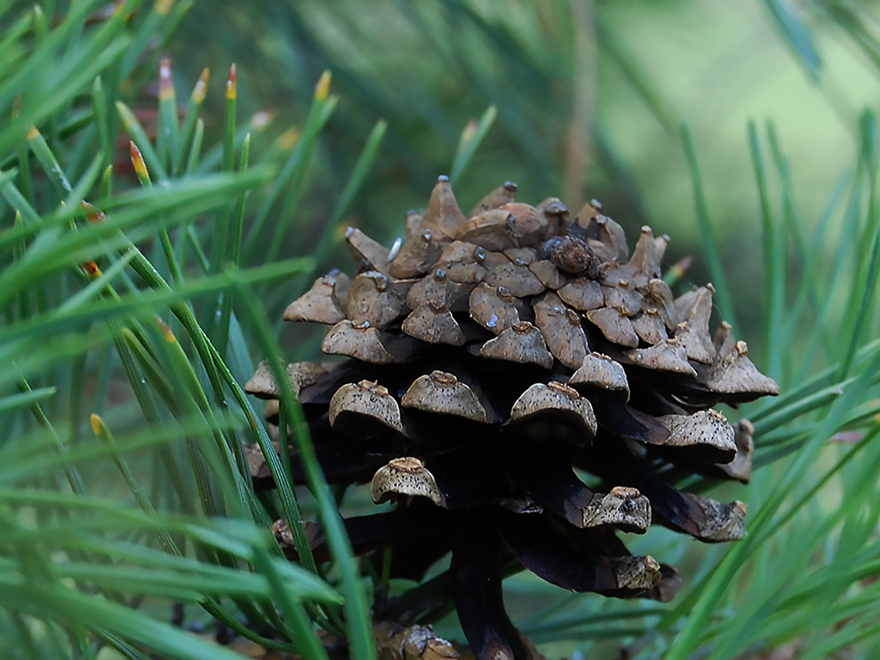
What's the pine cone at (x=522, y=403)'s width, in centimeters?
It's about 4.6 cm across.
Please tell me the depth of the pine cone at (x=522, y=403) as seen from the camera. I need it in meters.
I'd estimate 0.126 m.
